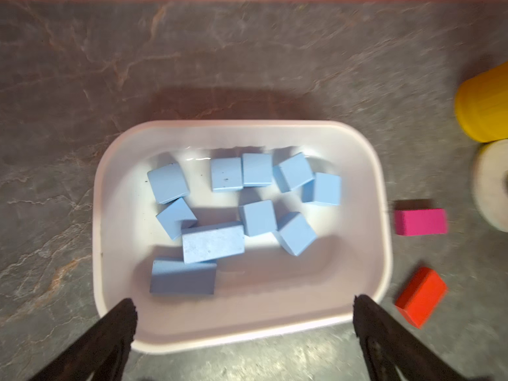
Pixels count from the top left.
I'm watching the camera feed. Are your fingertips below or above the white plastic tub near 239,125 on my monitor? The fingertips appear below the white plastic tub near 239,125 in the picture.
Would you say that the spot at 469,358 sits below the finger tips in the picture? Yes.
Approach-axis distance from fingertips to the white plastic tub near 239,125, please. The white plastic tub near 239,125: 124 millimeters.
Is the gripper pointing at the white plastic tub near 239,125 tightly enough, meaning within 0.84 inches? no
